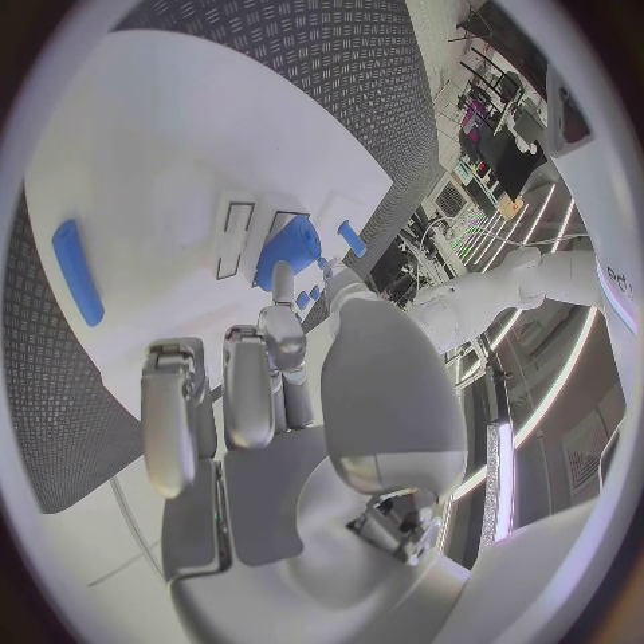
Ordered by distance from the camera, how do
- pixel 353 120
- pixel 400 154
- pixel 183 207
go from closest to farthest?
pixel 183 207, pixel 353 120, pixel 400 154

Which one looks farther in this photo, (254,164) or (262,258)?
(262,258)

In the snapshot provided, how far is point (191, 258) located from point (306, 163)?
4.16 inches

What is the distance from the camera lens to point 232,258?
130mm

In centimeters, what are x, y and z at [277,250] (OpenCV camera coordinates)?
(-3.0, -4.4, 13.5)

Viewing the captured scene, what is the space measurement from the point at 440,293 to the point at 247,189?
36.4 cm

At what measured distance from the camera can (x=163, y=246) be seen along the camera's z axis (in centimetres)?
8.5

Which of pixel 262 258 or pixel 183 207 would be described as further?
pixel 262 258

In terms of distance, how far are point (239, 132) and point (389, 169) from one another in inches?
9.62

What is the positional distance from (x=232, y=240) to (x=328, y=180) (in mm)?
104

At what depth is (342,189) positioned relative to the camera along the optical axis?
185mm

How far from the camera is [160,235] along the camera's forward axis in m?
0.080

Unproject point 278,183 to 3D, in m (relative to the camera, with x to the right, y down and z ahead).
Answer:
(-0.028, -0.084, 0.122)

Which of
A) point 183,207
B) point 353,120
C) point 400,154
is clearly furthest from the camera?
point 400,154

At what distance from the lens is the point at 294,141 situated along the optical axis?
0.340 feet

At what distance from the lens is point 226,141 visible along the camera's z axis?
0.074 metres

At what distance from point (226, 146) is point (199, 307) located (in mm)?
116

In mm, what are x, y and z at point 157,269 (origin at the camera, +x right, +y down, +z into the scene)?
(-104, -27, 91)

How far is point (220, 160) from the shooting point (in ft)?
0.261

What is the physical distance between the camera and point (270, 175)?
0.111 m

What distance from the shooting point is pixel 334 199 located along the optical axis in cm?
18.8

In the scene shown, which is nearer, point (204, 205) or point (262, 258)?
point (204, 205)

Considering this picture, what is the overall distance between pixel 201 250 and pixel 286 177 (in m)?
0.077
